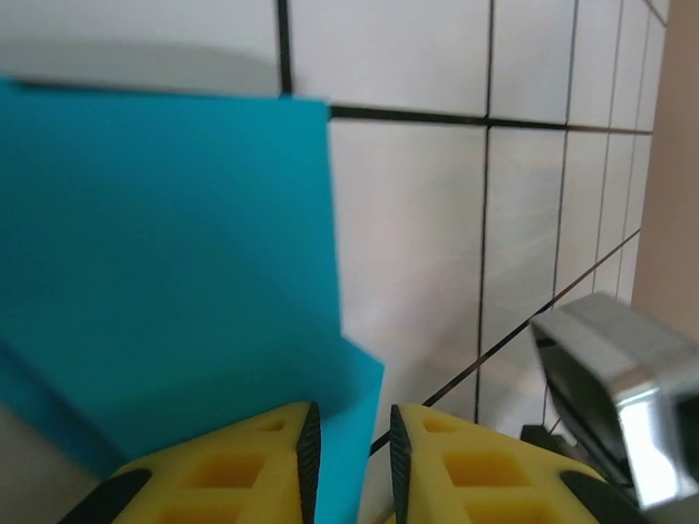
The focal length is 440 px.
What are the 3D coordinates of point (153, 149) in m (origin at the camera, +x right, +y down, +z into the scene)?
(-0.030, -0.017, 0.068)

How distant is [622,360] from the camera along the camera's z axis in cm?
10.0

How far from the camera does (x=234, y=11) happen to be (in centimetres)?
8.3

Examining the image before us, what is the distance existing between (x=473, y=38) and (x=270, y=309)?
0.12 metres

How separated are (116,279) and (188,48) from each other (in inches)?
1.67

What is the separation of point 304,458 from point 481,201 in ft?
0.41

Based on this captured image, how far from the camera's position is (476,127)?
162mm

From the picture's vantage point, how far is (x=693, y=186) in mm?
482

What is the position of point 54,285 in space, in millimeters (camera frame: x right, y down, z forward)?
(-41, 3, 61)

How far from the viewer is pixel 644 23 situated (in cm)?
35.6

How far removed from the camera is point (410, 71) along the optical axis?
127 millimetres

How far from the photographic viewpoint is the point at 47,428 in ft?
0.22

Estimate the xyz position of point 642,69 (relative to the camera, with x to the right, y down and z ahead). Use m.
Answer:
(0.250, -0.164, 0.373)

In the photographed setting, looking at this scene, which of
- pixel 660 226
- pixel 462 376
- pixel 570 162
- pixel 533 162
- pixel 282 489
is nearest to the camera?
pixel 282 489

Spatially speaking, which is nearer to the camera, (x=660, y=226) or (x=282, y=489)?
(x=282, y=489)

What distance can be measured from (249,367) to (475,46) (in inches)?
5.25

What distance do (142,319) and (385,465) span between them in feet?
0.34

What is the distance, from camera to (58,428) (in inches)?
2.67

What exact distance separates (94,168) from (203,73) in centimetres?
2.9

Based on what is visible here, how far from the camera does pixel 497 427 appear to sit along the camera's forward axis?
0.726 ft

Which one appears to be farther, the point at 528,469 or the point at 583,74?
the point at 583,74

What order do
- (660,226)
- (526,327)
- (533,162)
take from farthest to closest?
(660,226)
(526,327)
(533,162)

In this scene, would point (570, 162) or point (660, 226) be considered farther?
point (660, 226)
